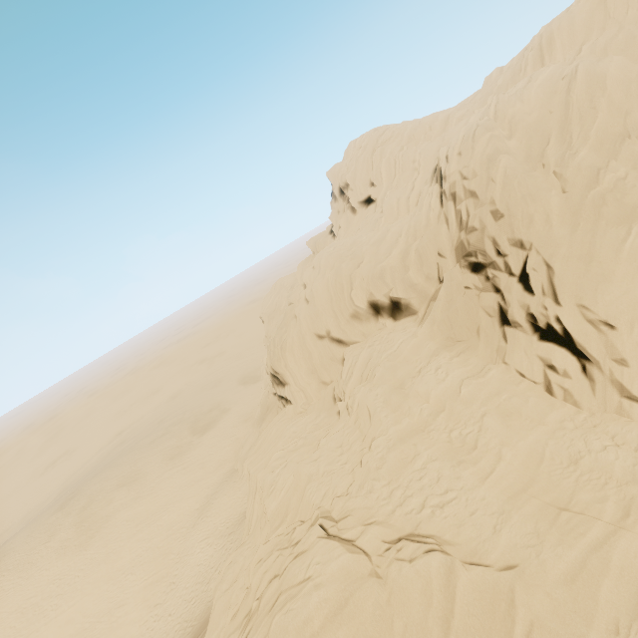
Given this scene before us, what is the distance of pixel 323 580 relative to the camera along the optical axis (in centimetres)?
893

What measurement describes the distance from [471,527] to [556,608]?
2495mm

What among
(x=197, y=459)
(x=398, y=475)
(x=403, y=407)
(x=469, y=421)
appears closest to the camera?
(x=398, y=475)

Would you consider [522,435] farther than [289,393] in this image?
No

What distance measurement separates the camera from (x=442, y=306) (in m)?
19.0

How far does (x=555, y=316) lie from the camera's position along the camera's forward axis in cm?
1420

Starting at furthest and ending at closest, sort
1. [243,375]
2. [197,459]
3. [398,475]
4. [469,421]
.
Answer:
[243,375] → [197,459] → [469,421] → [398,475]

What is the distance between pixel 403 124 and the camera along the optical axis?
99.0 feet

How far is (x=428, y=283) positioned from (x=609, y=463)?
1240 centimetres

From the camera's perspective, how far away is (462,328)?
61.6ft

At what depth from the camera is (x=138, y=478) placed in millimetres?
43812

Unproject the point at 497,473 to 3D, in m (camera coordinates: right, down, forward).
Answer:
(6.67, 5.74, 11.88)

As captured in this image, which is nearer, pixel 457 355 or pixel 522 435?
pixel 522 435

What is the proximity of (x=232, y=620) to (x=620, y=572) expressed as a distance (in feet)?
42.1

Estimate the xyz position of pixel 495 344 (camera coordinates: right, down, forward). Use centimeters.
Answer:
(966, 139, 1742)

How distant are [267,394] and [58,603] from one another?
2630cm

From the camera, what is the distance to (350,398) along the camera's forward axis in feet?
62.0

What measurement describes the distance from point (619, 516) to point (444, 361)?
8892 mm

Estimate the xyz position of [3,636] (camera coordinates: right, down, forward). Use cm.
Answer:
(-2742, 2759, 2772)

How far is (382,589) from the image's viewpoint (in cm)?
883

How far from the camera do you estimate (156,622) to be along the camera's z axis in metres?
25.8

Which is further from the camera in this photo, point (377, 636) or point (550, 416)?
point (550, 416)

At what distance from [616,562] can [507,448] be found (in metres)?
4.63
